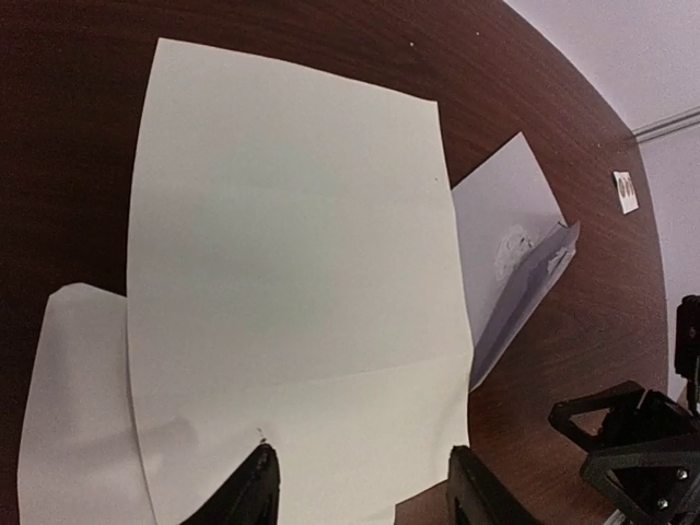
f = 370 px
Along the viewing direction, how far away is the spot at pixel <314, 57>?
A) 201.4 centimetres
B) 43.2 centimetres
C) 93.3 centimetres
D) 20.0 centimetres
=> D) 20.0 centimetres
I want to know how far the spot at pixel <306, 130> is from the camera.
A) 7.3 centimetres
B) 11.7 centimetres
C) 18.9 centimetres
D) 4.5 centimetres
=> C) 18.9 centimetres
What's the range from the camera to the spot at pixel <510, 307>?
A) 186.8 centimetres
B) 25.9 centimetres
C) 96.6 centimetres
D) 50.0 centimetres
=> B) 25.9 centimetres
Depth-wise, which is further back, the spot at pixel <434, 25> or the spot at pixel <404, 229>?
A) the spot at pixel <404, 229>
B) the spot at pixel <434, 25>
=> B) the spot at pixel <434, 25>
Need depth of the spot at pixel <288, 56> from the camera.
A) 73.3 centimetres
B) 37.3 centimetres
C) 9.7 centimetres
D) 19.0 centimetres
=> D) 19.0 centimetres
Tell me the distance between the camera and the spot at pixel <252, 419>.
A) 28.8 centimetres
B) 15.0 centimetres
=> B) 15.0 centimetres
